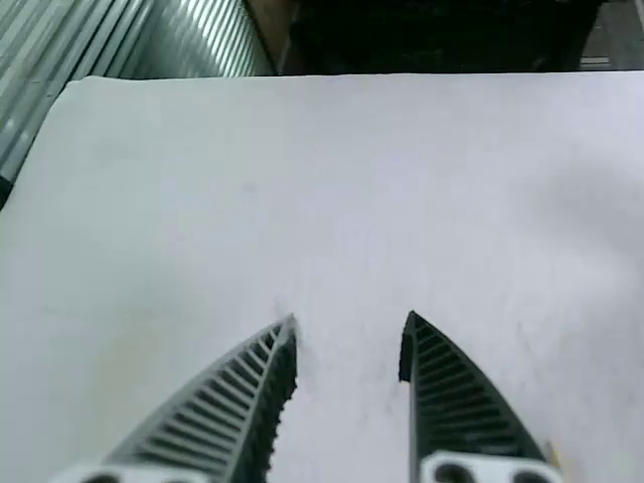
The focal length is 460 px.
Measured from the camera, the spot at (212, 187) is 0.42 meters away.
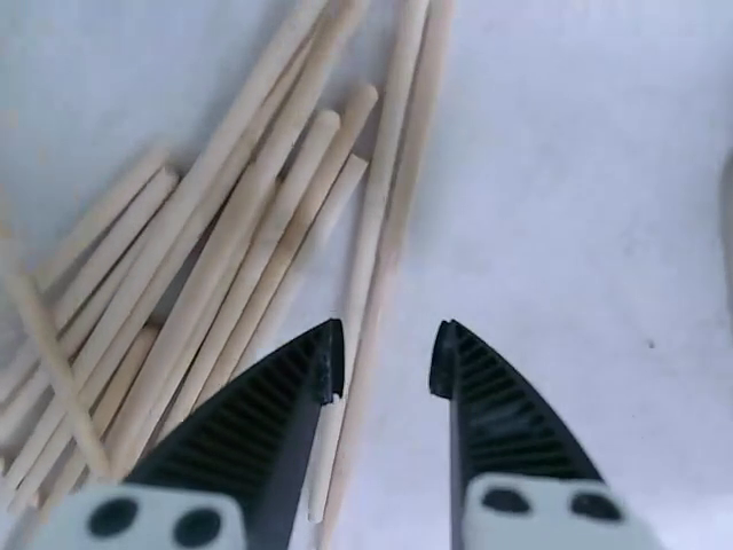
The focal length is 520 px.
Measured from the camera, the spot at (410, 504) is 0.19 meters away.
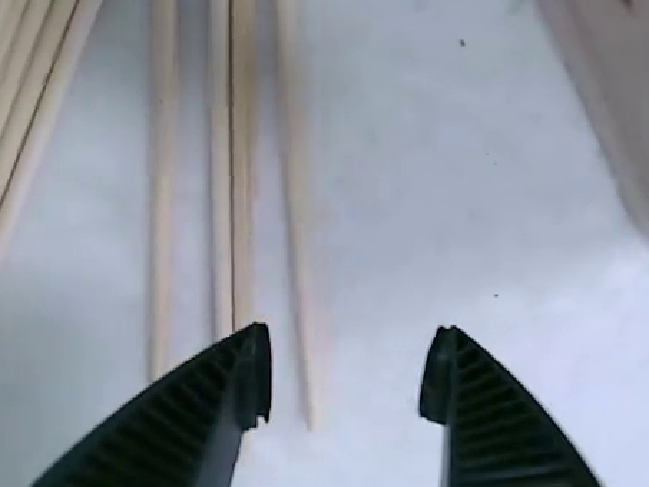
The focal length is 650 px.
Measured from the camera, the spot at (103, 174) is 0.19 meters away.
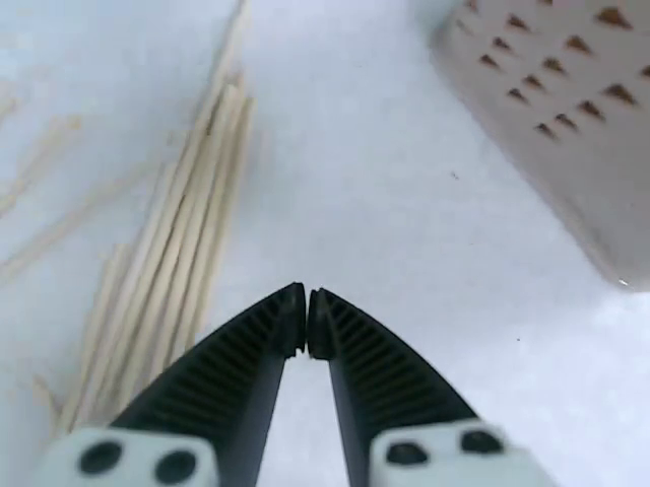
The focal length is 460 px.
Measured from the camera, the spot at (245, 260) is 0.21 meters away.
